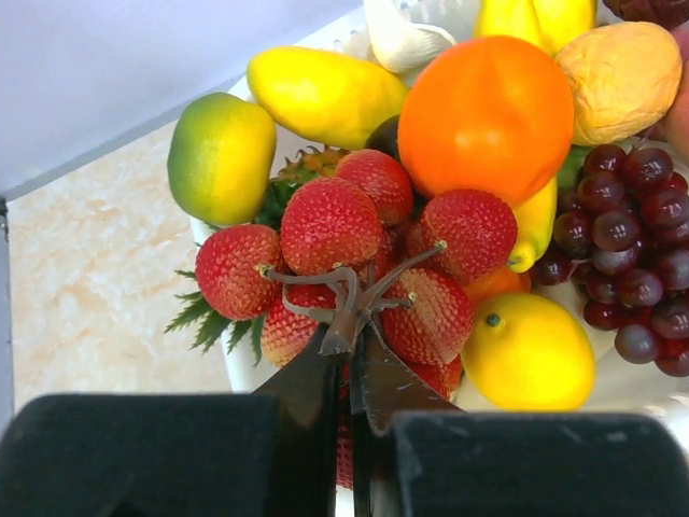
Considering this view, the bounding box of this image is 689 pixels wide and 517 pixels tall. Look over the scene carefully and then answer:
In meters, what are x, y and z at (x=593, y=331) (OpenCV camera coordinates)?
(0.147, 0.043, 0.272)

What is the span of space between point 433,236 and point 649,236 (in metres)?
0.132

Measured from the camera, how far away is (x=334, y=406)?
76mm

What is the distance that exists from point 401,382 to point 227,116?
197mm

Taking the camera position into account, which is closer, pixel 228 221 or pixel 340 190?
pixel 340 190

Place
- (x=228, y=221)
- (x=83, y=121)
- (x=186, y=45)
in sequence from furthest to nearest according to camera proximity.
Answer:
(x=83, y=121), (x=186, y=45), (x=228, y=221)

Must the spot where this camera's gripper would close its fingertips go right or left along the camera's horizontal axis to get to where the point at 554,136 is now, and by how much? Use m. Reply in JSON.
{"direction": "right", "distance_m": 0.085}

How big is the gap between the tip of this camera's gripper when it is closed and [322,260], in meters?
0.021

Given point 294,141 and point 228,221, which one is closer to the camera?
point 228,221

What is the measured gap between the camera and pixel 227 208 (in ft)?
0.819

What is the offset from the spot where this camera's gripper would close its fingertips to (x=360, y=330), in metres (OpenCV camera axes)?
(0.003, -0.001, -0.027)

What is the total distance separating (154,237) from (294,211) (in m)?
0.374

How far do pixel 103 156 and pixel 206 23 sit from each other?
20.1 centimetres

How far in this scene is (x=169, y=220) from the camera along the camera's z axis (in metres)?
0.487

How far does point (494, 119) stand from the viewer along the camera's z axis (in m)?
0.180

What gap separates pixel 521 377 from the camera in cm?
22.0

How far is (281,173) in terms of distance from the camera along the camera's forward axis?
30.2 cm

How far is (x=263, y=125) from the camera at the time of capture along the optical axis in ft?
0.825

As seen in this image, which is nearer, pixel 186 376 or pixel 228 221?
pixel 228 221

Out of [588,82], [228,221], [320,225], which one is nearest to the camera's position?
[320,225]

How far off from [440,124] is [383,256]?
0.200 ft

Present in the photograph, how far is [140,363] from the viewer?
0.451 meters

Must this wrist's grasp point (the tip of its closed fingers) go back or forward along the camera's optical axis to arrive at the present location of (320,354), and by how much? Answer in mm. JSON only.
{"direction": "back", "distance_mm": 46}

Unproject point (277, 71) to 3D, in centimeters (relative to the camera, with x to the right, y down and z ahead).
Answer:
(-3.8, -10.4, 25.9)

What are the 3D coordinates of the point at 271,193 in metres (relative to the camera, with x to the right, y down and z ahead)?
(-0.044, -0.040, 0.285)

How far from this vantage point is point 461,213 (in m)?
0.170

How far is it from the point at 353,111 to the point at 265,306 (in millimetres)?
153
